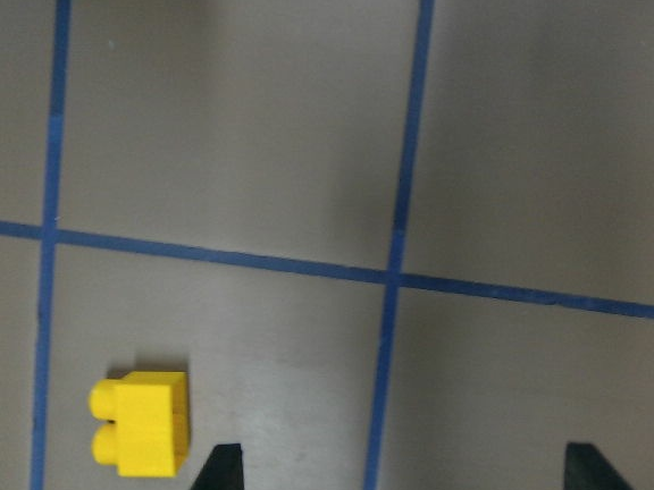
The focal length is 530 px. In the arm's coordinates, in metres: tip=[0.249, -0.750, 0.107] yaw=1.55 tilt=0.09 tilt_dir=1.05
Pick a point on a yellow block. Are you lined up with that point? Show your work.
Yellow block: at (144, 441)
Spot straight below the gripper: (365, 306)
Offset right in the picture ≈ -0.143 m
Offset up in the picture ≈ -0.078 m
Picture right, in the arm's axes = (cos(yaw), sin(yaw)) = (cos(1.55), sin(1.55)) = (0.021, 1.000)
Picture up, in the arm's axes = (-sin(yaw), cos(yaw)) = (-1.000, 0.021)
Move = offset right × picture right + offset up × picture up = -0.143 × (0.021, 1.000) + (-0.078) × (-1.000, 0.021) = (0.075, -0.145) m
New position = tip + move = (0.249, -0.750) + (0.075, -0.145) = (0.324, -0.895) m
Length of the move = √(0.075² + (-0.145)²) = 0.163 m
Lined up (within 0.02 m)? 0.163 ≥ 0.02, so no
